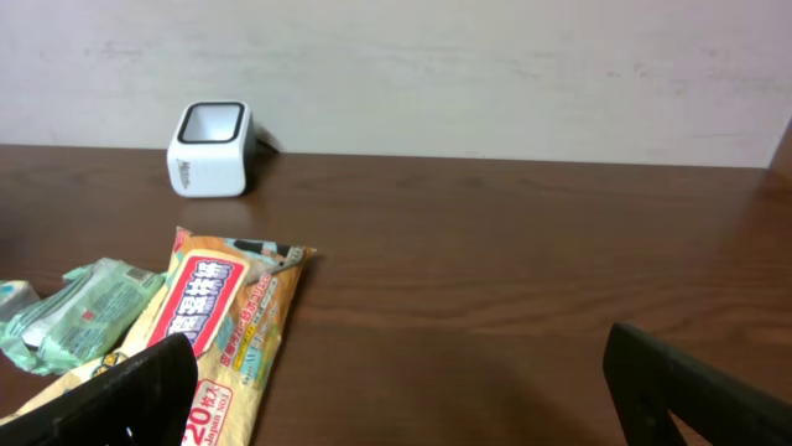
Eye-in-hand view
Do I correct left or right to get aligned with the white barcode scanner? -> Relative to the gripper, the white barcode scanner is on the left.
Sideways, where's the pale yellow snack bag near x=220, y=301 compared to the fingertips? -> Compared with the fingertips, the pale yellow snack bag sits off to the side by 118 millimetres to the left.
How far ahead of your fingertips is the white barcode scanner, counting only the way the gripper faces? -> The forward offset of the white barcode scanner from the gripper's fingertips along the approach axis is 391 millimetres.
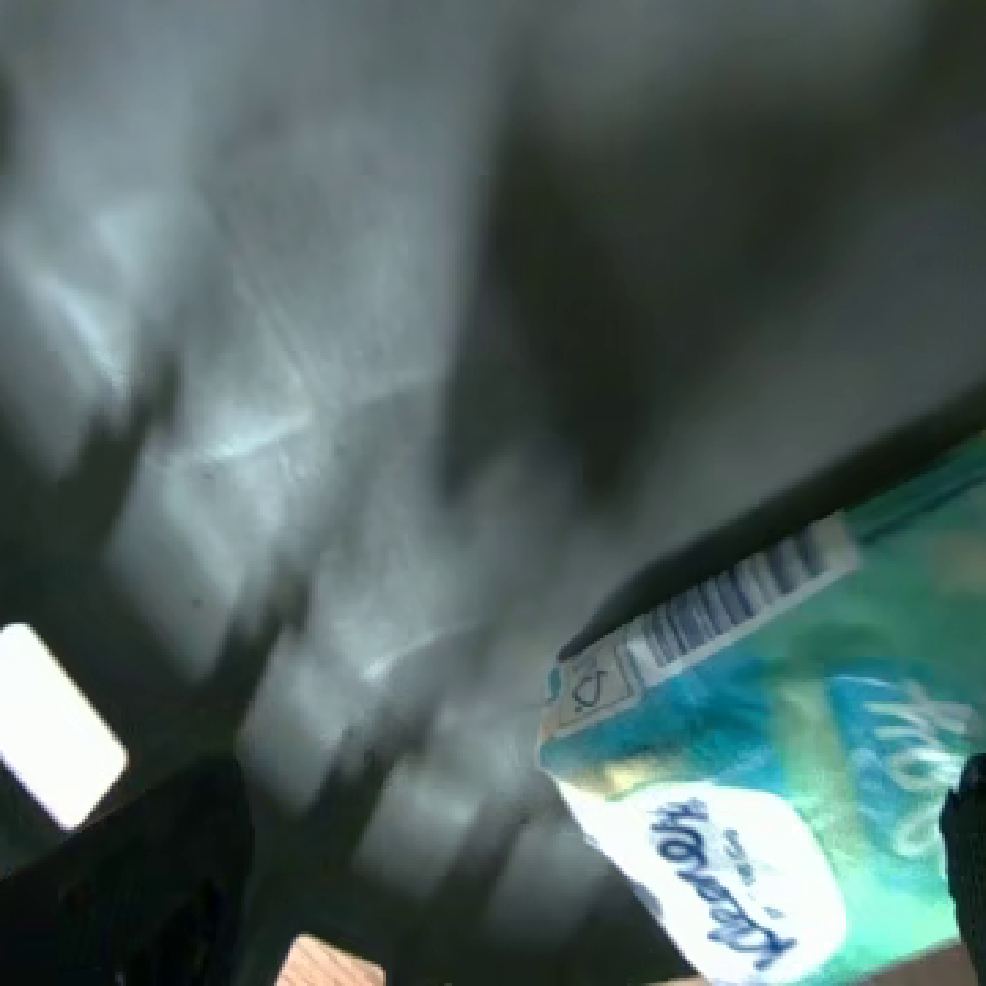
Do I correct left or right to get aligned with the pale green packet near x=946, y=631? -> Relative to the gripper, the pale green packet is on the right.
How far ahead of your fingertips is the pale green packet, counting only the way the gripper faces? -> The forward offset of the pale green packet from the gripper's fingertips along the approach axis is 11 millimetres.
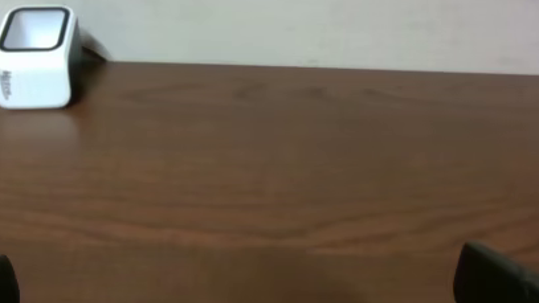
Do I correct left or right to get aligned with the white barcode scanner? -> Relative to the gripper, the white barcode scanner is on the left.
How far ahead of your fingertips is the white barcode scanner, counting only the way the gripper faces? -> The forward offset of the white barcode scanner from the gripper's fingertips along the approach axis is 392 millimetres.
